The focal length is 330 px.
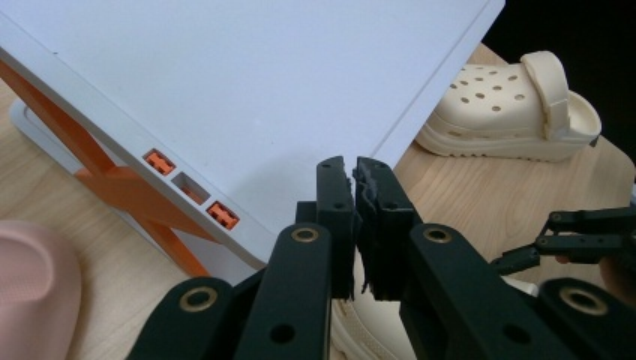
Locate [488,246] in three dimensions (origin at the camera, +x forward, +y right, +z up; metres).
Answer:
(0.335, 0.176, -0.069)

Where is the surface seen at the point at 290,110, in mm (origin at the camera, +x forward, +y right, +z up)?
(165, -14, 35)

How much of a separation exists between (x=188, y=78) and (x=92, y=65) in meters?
0.037

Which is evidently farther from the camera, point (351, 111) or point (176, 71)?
point (351, 111)

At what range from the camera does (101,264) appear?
0.770 feet

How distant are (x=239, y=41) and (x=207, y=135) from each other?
0.201 ft

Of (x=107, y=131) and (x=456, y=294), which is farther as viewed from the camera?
(x=107, y=131)

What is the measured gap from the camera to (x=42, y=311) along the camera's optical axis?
7.24 inches

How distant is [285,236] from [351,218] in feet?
0.060

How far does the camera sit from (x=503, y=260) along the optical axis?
0.824 ft

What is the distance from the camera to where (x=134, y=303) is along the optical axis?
9.03 inches

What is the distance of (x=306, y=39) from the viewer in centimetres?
18.3

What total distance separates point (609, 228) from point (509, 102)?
15.3 cm

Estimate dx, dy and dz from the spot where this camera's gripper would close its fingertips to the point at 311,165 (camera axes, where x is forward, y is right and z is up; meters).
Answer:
(0.044, -0.013, 0.009)

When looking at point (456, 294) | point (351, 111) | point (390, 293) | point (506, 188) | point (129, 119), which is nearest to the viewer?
point (456, 294)

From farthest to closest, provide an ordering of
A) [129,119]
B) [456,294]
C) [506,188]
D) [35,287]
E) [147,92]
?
[506,188], [35,287], [147,92], [129,119], [456,294]

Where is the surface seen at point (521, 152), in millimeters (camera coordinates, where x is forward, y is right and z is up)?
(393, 246, 34)

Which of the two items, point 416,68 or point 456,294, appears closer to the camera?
point 456,294

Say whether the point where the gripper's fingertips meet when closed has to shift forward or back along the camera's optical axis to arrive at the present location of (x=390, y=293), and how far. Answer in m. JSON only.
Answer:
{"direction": "back", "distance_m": 0.024}

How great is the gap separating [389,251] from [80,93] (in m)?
0.114

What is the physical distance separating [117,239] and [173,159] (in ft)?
0.574

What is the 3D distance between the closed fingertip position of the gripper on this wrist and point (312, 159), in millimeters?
49

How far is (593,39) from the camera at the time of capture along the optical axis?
604mm

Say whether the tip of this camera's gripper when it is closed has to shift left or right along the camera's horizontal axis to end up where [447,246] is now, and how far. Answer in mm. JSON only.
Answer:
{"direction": "right", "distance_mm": 18}

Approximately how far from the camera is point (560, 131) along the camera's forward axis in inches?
14.08

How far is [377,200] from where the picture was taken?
8.5cm

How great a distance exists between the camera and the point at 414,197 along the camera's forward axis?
0.338 m
